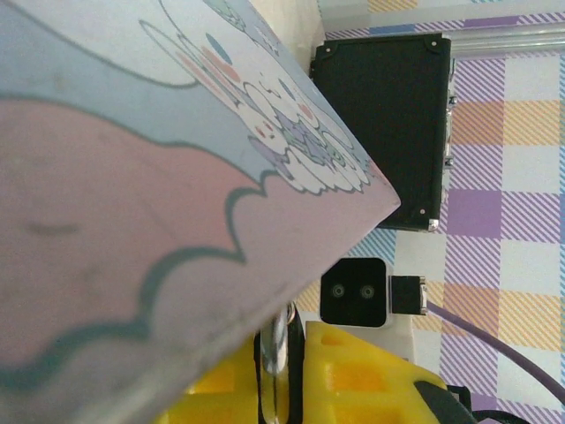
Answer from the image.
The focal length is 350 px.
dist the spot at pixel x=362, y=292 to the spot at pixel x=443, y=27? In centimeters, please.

Approximately 68 cm.

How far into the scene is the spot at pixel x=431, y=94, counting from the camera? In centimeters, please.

The spot at pixel x=431, y=94 sits about 50 cm away.

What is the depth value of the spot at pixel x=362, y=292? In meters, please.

The depth is 0.21 m.

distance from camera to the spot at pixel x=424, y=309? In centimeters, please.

Depth: 20 cm.

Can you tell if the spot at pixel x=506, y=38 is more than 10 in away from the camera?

yes

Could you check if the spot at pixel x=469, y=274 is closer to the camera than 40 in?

yes

